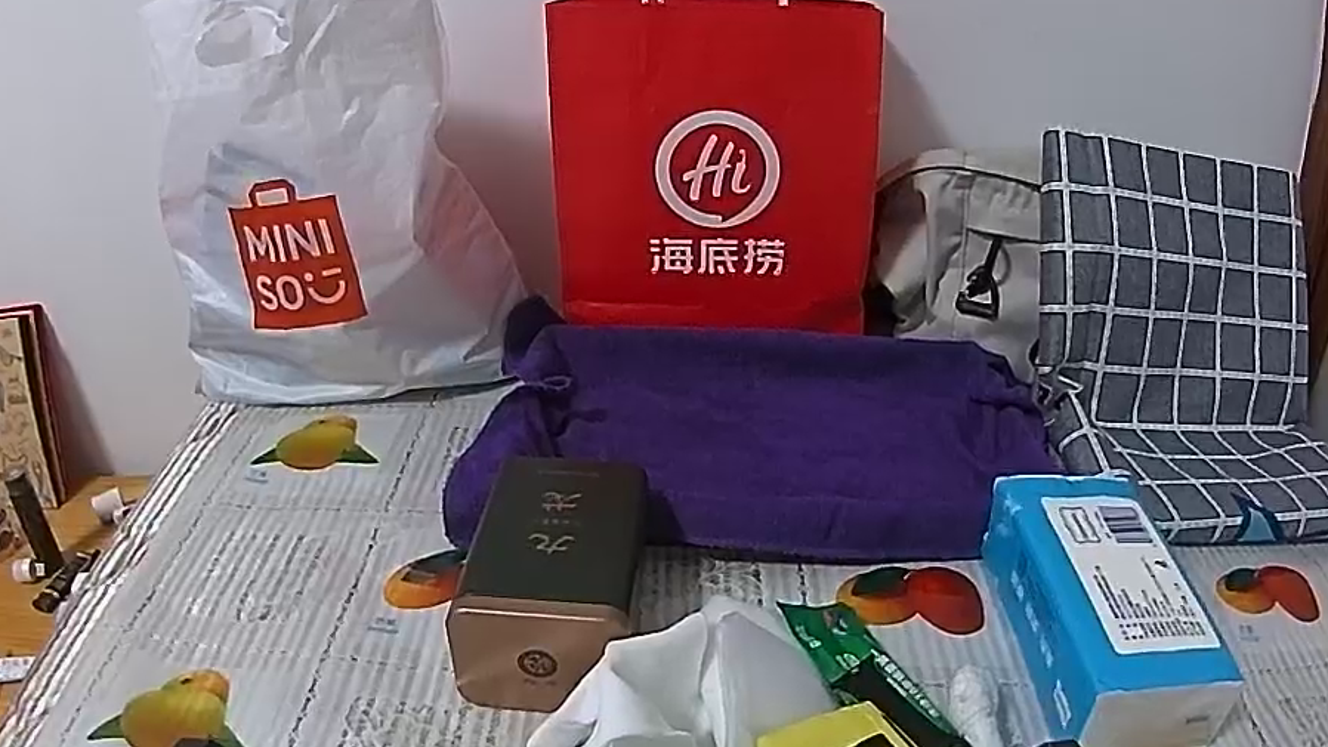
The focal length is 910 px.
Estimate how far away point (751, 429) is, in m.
0.609
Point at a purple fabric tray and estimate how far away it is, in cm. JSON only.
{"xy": [766, 445], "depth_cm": 59.0}
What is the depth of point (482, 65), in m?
0.668
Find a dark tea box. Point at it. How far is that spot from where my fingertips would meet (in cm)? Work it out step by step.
Where the fingertips would meet: at (629, 724), depth ≈ 13.1 cm
Dark tea box: at (552, 586), depth ≈ 39.7 cm
Forward = object depth - fingertip depth = 39.7 - 13.1 = 26.6 cm
Right of the fingertips ≈ -3.4 cm
Down from the fingertips ≈ 0.8 cm
Distance = √(forward² + right² + down²) = √(26.6² + (-3.4)² + 0.8²) = 26.8 cm
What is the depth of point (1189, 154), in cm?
56.0
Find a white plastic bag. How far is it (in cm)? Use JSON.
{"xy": [323, 201], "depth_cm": 52.1}
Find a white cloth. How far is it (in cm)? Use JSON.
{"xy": [681, 697], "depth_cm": 36.8}
